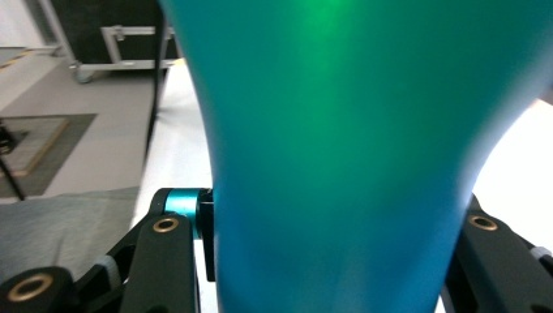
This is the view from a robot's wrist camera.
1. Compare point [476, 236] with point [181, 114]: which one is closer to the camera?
point [476, 236]
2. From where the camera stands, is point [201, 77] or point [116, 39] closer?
point [201, 77]
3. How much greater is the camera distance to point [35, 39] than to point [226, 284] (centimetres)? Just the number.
215
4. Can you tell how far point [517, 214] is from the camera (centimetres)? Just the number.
24
